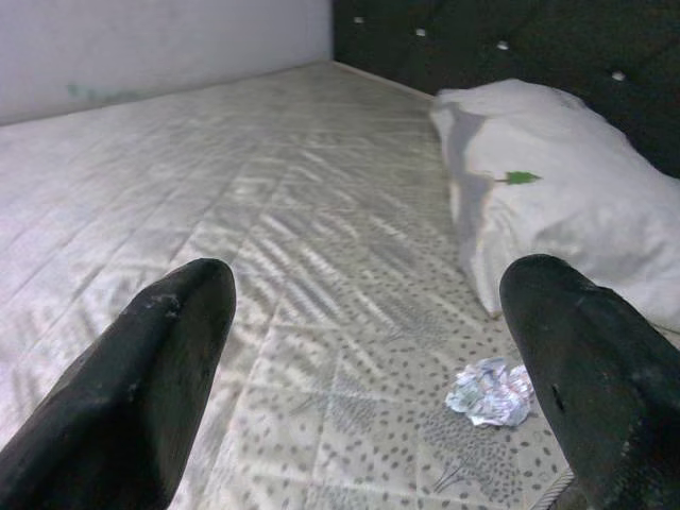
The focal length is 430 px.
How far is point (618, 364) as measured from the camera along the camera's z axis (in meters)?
0.06

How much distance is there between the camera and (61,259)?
2.160 feet

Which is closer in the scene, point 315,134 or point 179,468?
point 179,468

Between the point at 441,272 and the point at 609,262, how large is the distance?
8.65 inches

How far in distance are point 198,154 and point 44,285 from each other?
1.432 ft

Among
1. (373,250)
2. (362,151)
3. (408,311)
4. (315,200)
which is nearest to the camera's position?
(408,311)

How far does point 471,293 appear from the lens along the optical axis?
0.61m

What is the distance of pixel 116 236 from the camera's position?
70.6cm

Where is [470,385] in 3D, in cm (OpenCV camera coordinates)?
(13.9, 13.9, 46.3)

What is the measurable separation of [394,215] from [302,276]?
0.23 meters

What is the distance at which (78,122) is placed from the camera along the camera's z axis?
3.496 ft

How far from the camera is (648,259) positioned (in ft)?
1.84

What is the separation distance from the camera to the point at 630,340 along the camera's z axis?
0.06 metres

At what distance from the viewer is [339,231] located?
724mm

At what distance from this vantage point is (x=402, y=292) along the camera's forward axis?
60.8cm

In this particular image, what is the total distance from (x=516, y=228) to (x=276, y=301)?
1.097 feet

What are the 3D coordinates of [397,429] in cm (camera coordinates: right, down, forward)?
(5.8, 18.0, 44.6)

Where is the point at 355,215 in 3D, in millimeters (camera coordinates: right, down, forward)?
(24, -73, 763)

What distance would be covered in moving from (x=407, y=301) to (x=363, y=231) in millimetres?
175

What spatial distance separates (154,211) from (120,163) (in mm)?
229

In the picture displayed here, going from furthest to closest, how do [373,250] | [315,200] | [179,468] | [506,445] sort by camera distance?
[315,200] > [373,250] > [506,445] > [179,468]

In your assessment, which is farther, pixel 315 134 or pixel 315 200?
pixel 315 134

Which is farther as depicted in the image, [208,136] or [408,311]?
[208,136]
